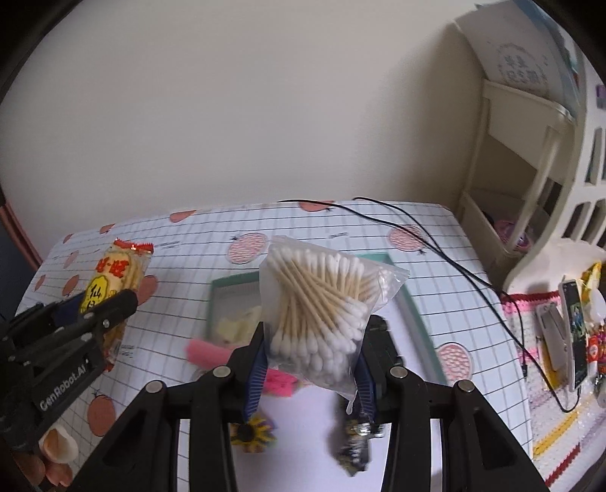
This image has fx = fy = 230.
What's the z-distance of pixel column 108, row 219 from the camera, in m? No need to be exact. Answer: 0.52 m
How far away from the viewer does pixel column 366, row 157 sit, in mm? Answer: 425 mm
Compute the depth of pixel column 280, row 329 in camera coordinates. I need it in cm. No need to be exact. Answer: 10 cm
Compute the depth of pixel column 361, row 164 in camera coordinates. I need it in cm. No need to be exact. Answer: 44 cm
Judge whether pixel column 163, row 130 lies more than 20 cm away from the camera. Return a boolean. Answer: true
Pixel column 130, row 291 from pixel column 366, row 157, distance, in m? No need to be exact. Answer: 0.45 m
